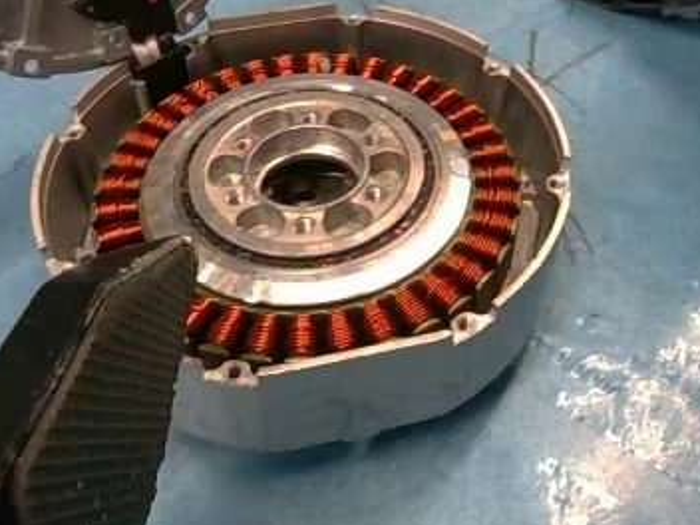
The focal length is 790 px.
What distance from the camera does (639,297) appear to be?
157 mm

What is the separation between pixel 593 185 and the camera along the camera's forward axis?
17.9 centimetres

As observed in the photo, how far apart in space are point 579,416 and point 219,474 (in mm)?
64

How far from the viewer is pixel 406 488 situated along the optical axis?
0.440 ft

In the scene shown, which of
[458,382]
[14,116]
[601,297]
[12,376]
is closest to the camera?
[12,376]

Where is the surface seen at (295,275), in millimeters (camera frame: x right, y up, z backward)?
(-9, -2, -129)

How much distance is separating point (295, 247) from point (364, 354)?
0.03 metres

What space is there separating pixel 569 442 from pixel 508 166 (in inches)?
2.02

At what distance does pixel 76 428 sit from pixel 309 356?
5.2cm

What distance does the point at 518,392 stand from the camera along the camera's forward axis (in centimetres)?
14.5

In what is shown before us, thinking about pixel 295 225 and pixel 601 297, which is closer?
pixel 295 225

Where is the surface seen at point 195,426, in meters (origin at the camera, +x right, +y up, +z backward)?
(-0.024, -0.026, -0.128)

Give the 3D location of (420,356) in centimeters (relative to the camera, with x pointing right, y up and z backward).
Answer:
(1.0, -1.4, -11.6)

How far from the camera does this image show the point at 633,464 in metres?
0.14

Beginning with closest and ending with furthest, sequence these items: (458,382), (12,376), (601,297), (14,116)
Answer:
(12,376) < (458,382) < (601,297) < (14,116)

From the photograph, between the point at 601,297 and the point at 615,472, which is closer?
the point at 615,472

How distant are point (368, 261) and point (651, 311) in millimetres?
63

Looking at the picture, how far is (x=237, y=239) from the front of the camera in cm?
13.4

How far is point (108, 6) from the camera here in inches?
5.92

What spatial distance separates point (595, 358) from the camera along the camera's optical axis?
5.84 inches

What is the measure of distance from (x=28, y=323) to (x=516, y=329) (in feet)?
0.26

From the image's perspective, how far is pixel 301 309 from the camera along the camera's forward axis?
0.417 feet

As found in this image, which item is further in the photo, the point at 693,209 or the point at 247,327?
the point at 693,209
